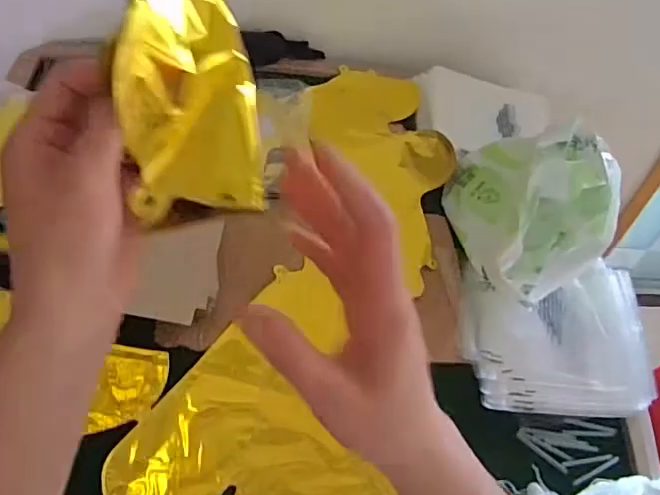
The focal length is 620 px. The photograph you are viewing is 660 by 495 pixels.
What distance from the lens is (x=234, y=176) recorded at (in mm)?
255

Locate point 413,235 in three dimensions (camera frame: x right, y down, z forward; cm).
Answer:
(11.5, -1.7, 84.4)

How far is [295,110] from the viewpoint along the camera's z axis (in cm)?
94.4

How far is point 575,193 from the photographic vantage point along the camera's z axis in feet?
2.782

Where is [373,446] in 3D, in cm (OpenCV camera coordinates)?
(2.1, 8.8, 26.3)

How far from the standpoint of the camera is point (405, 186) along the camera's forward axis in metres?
0.879

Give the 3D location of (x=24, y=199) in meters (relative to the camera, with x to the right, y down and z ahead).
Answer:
(-0.120, -0.020, 0.221)

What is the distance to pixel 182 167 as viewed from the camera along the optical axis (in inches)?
9.59

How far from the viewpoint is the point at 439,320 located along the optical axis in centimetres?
75.3

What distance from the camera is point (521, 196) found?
0.761 metres

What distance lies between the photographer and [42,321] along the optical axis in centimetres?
22.2

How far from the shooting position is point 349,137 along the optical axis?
912 millimetres
